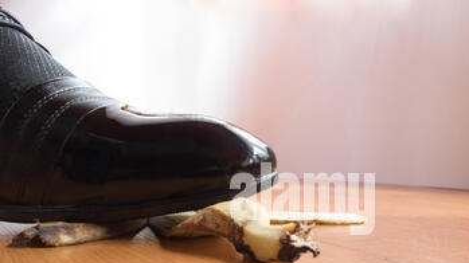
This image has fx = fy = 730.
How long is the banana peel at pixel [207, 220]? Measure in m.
0.180
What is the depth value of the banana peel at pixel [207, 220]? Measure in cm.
39.0
